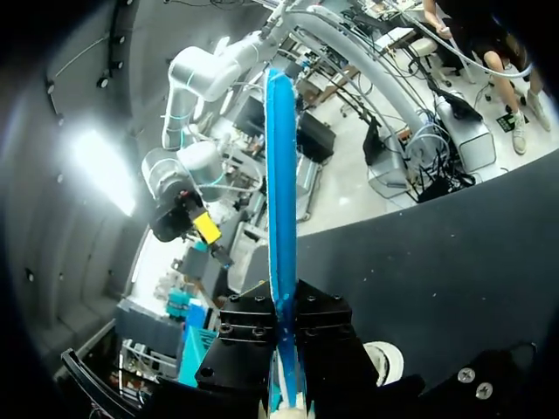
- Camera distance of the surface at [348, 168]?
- Approximately 1753 mm.
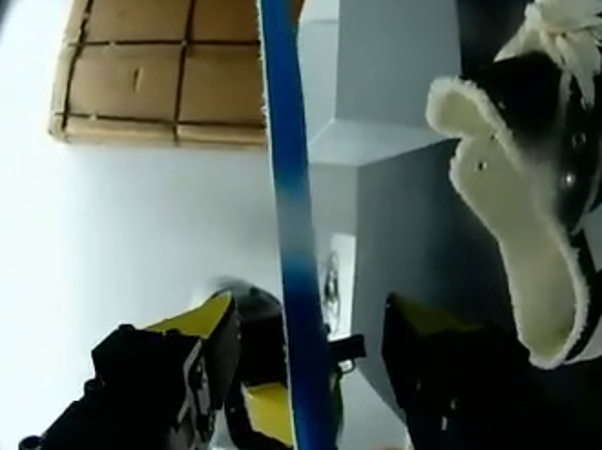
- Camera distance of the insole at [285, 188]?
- Approximately 78 mm.
